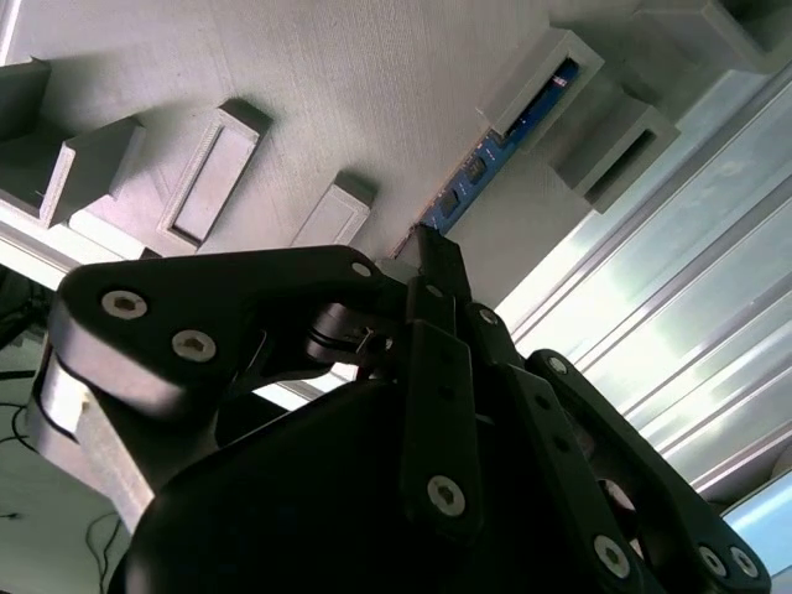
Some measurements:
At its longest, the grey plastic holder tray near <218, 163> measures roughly 0.060 meters.
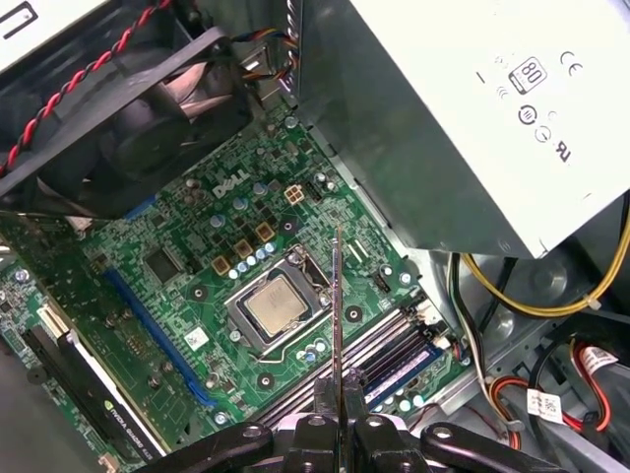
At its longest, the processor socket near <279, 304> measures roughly 0.067 meters.
